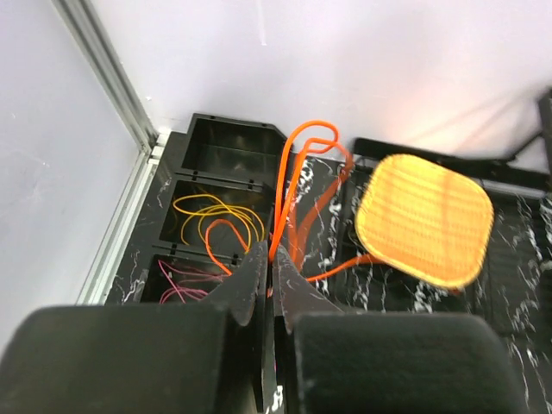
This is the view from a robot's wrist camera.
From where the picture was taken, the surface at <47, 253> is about 468 mm away.
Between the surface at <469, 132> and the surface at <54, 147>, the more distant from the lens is the surface at <469, 132>.
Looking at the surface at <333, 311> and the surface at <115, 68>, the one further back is the surface at <115, 68>.
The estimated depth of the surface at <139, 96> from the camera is 571 mm.
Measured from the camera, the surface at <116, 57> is 492 mm away.
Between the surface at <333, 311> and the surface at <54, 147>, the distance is 490 mm.
